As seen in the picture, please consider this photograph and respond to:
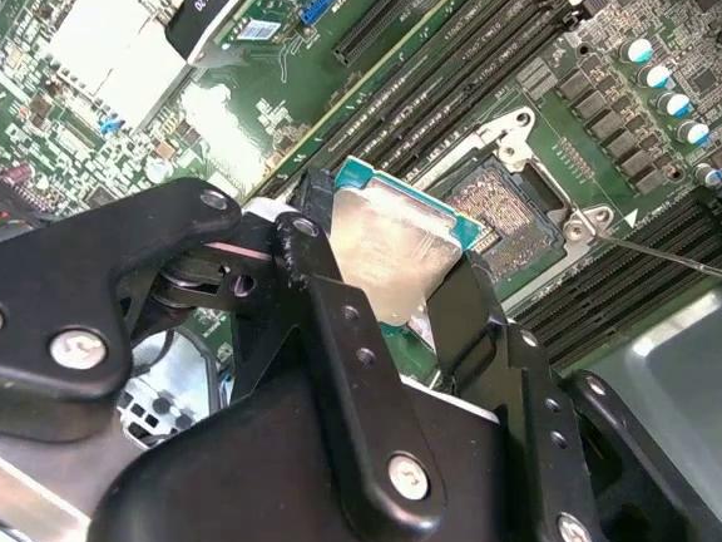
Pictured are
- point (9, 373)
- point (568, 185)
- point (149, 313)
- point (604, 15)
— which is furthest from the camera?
point (568, 185)

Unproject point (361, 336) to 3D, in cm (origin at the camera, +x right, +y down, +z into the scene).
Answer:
(0.0, 1.1, 8.2)

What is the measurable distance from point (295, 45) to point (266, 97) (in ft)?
0.077

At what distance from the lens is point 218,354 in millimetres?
262

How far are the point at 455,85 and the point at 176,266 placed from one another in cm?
14.0

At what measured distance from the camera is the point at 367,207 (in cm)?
13.8

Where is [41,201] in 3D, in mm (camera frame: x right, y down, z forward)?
(-151, -33, 232)

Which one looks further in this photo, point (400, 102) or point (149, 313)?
point (400, 102)

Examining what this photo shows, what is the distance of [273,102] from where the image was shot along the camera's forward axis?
205mm

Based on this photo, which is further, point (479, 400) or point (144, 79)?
point (144, 79)

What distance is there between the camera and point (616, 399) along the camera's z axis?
0.370 feet

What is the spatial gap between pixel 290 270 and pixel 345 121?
4.65 inches

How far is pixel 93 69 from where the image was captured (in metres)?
0.196

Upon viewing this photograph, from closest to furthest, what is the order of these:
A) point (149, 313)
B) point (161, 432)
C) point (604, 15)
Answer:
1. point (149, 313)
2. point (604, 15)
3. point (161, 432)

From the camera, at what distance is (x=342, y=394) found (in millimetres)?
69

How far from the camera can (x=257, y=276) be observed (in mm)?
106

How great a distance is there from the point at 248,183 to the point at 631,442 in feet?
0.576

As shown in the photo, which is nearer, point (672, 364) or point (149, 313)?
point (149, 313)

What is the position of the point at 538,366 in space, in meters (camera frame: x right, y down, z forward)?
(0.039, 0.021, 0.109)

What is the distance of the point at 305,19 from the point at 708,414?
0.214m

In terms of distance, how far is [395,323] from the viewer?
0.534ft

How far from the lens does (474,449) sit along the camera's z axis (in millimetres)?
83

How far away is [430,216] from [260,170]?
0.103 metres
